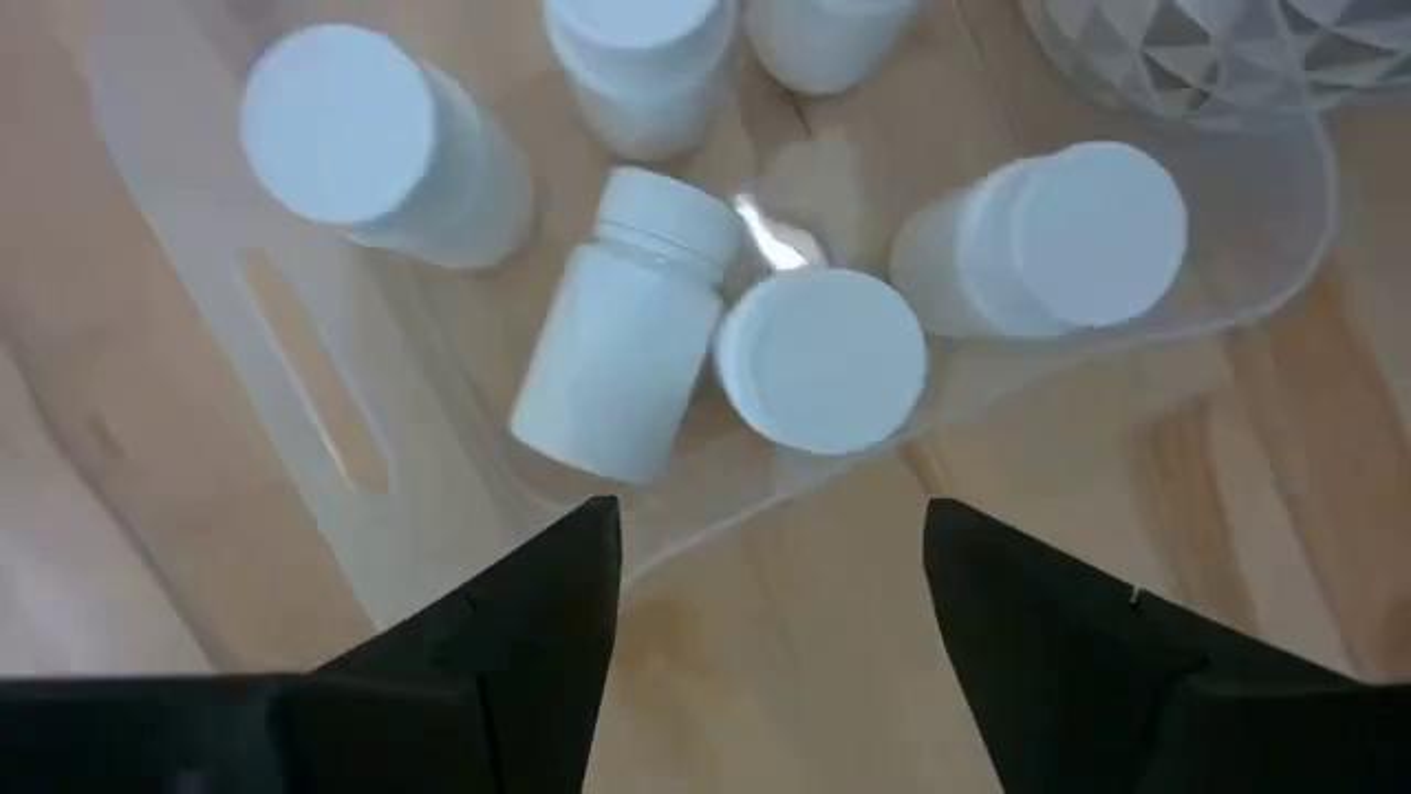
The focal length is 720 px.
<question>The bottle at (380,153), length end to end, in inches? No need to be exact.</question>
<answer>about 3in</answer>
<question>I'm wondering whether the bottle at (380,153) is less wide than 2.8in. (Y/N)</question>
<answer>Y</answer>
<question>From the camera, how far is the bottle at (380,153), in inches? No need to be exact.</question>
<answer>about 5in</answer>
